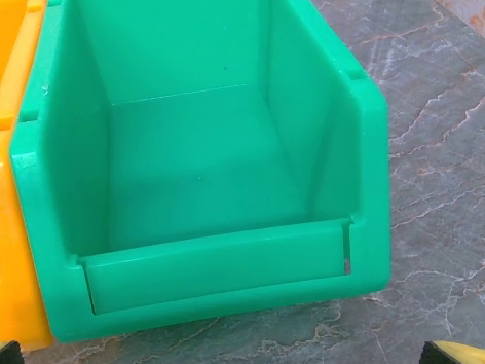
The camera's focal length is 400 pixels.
What about the green plastic bin at (215, 275), within 10 cm of the jaw tips? Yes
